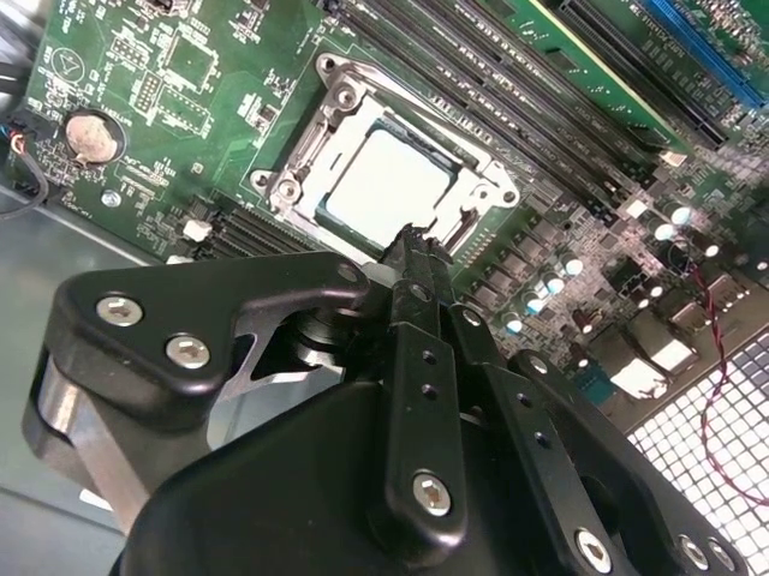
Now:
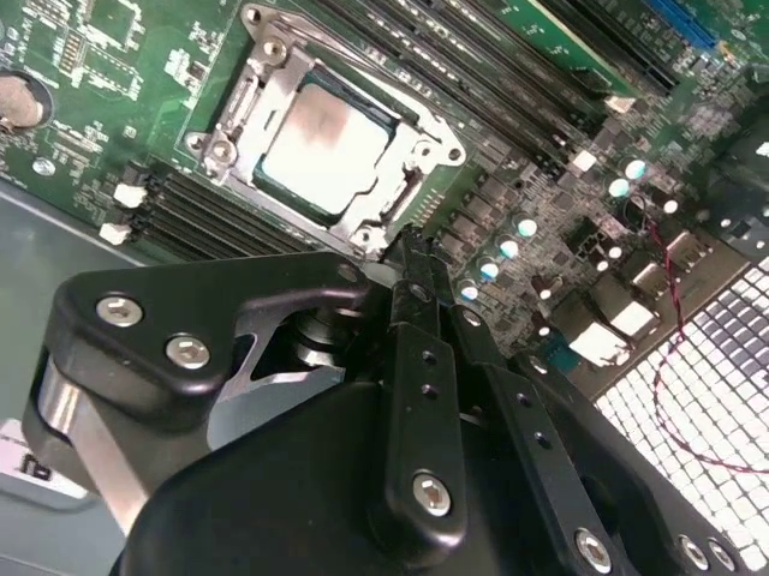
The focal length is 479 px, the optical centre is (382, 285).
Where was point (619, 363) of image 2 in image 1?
[656, 395]
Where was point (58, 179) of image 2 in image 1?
[123, 210]
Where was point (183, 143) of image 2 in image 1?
[248, 180]
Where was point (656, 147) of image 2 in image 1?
[700, 193]
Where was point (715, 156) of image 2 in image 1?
[755, 203]
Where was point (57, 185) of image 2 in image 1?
[121, 216]
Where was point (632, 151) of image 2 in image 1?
[677, 197]
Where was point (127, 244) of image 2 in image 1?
hidden
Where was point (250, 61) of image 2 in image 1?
[322, 107]
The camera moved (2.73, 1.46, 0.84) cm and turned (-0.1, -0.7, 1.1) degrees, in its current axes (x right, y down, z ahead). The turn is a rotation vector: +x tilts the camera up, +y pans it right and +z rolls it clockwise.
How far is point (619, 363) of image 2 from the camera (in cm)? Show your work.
In image 1: (656, 395)
Lens distortion: small
With the camera's turn undone = (656, 395) rotated by (0.1, 0.7, -1.1) degrees = (666, 390)
Disparity in x = 666 - 619 = 47 px
Pixels from centre = 666 - 382 = 284 px
Depth = (focal length * move right - pixels from centre * move ahead) / disparity = (479 * 2.73 - 284 * 0.84) / 47 = (1307.67 - 238.56) / 47 = 1069.11 / 47 = 22.7 cm
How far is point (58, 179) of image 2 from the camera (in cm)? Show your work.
In image 1: (123, 210)
Lens distortion: small
With the camera's turn undone = (123, 210) rotated by (0.1, 0.7, -1.1) degrees = (129, 215)
Disparity in x = 129 - 58 = 71 px
Pixels from centre = 129 - 382 = -253 px
Depth = (focal length * move right - pixels from centre * move ahead) / disparity = (479 * 2.73 - (-253) * 0.84) / 71 = (1307.67 - (-212.52)) / 71 = 1520.19 / 71 = 21.4 cm
